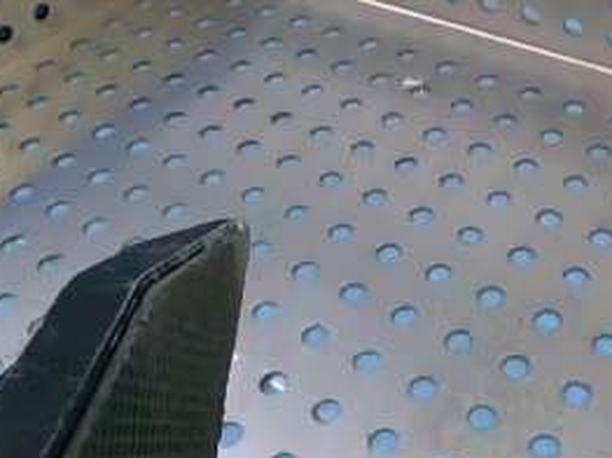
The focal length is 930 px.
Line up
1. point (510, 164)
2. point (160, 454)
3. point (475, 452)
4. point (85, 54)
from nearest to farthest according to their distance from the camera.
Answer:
point (160, 454), point (475, 452), point (510, 164), point (85, 54)

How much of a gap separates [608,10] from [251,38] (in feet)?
0.381

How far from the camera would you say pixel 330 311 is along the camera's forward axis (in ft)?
0.726

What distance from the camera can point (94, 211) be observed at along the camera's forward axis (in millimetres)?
258

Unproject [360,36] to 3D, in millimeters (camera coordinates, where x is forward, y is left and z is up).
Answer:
(296, -18, 62)

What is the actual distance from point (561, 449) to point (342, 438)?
46 millimetres

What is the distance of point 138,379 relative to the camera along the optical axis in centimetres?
7.6

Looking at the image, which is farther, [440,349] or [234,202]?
[234,202]

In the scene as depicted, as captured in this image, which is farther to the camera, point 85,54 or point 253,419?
point 85,54

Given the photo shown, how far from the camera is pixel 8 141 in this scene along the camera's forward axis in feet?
0.931

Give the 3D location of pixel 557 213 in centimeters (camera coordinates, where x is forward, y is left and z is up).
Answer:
(23.0, -6.4, 0.3)

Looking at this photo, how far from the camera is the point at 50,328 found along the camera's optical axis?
0.078 meters

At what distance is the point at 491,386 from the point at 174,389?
12.8 centimetres

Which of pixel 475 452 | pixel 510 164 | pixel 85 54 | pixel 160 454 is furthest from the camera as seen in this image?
pixel 85 54

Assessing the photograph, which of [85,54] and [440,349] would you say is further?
[85,54]

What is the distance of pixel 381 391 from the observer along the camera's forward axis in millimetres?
203

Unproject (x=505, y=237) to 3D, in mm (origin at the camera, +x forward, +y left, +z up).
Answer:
(227, -50, -2)

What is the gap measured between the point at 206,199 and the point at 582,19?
12.0 cm

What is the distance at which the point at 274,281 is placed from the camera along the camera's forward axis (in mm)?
231

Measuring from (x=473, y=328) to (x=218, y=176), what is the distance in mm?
89

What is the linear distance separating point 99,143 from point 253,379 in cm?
10.0

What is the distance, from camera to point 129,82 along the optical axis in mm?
296

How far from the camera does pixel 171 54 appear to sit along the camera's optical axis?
304 mm
